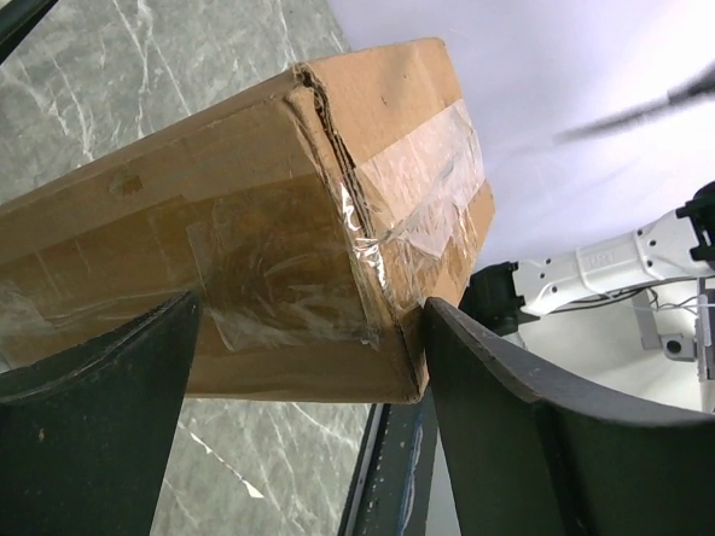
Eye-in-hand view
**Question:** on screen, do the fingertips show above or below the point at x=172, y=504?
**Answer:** above

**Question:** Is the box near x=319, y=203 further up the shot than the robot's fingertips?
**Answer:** yes

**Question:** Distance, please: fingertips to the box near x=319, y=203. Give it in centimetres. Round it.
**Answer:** 4

